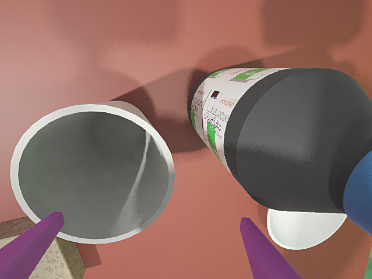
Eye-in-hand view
So is the cup located at 93,171 left of the fingers, or right of them? Tell me briefly.
Answer:
With the gripper as reference, the cup located at 93,171 sits to the left.
